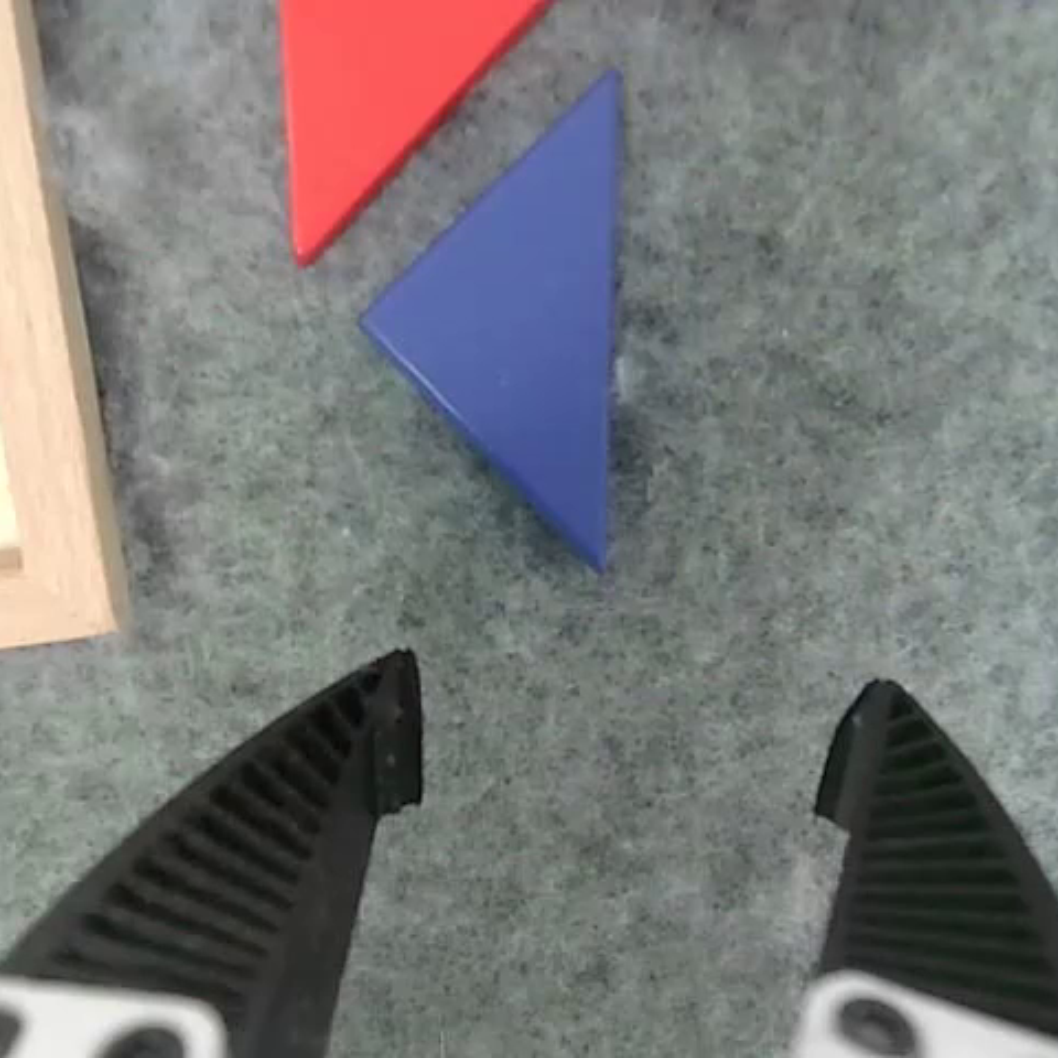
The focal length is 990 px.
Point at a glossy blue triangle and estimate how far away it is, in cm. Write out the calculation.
Location: (501, 320)
Edges: (367, 311), (613, 319)
Size in the image = sqrt((613 - 367)^2 + (319 - 311)^2) = 246 px
Actual size ≈ 3.3 cm
Depth = focal length * actual size / size in the image = 990 * 3.3 / 246 = 13.3 cm
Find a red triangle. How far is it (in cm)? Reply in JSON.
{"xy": [378, 71], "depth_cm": 12.9}
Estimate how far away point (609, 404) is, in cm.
13.7
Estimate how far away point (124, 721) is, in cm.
14.2
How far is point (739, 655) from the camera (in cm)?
15.1
